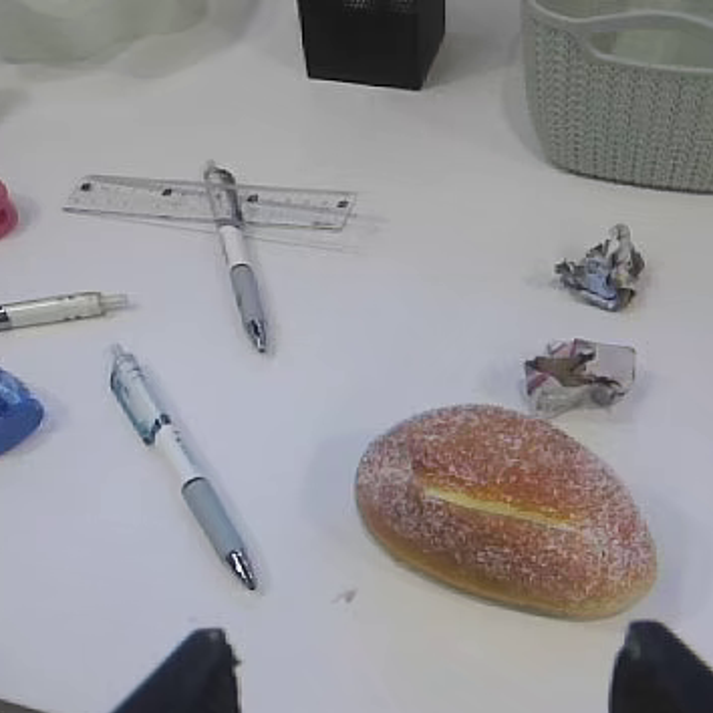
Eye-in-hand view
true width of the bread at (478, 494): 2.6 inches
the bread at (478, 494) max extent: 4.4 inches
closer to viewer the bread at (478, 494) vs the ruler at (268, 206): The bread
